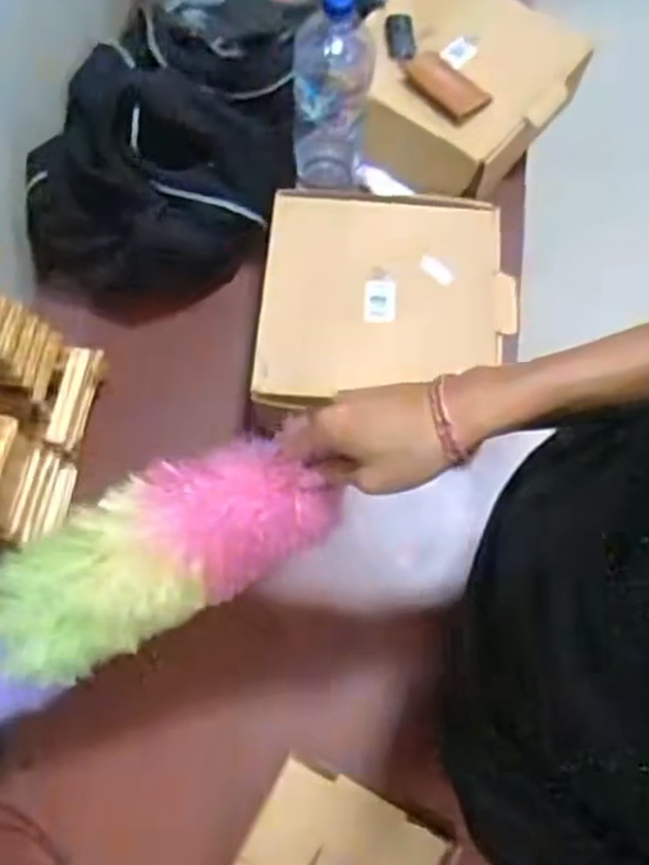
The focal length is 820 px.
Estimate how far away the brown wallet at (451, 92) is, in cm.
101.4
